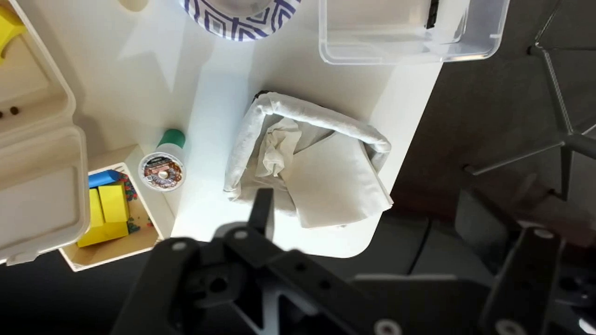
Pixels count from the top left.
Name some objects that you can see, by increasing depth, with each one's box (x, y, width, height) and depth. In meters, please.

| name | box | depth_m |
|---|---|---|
| yellow block | [0, 6, 26, 58] | 0.369 |
| blue patterned paper plate | [180, 0, 121, 41] | 0.398 |
| blue block | [88, 170, 32, 18] | 0.449 |
| white fabric basket | [224, 92, 167, 123] | 0.451 |
| clear plastic container | [319, 0, 190, 65] | 0.451 |
| small wooden box | [60, 146, 114, 125] | 0.454 |
| white napkin | [280, 132, 113, 96] | 0.469 |
| white napkin | [255, 118, 47, 59] | 0.469 |
| yellow block | [98, 182, 31, 40] | 0.477 |
| yellow block | [89, 188, 16, 40] | 0.483 |
| yellow block | [77, 221, 52, 27] | 0.498 |
| metal chair base | [463, 0, 133, 201] | 1.512 |

